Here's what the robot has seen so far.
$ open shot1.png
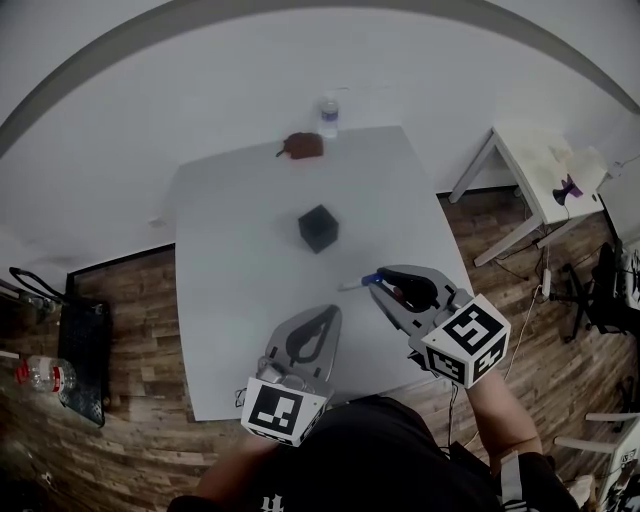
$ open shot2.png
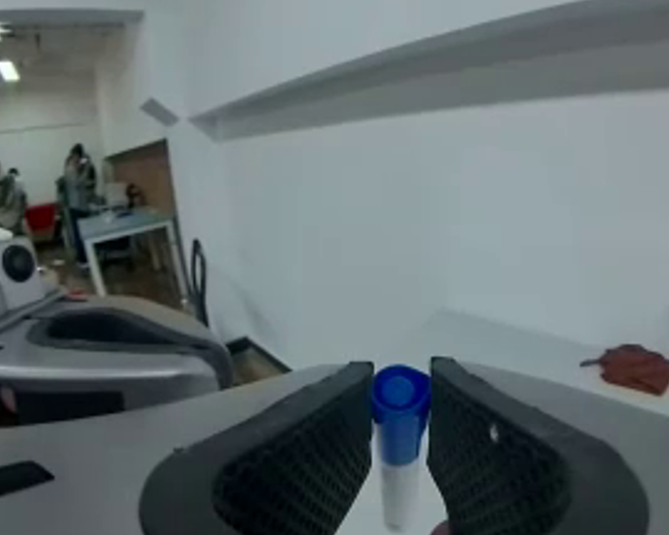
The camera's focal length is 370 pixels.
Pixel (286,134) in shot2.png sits 1.395 m from the camera.
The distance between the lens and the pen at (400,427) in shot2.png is 0.123 m.
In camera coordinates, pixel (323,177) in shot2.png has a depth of 1.290 m.
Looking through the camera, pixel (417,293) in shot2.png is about 1.107 m away.
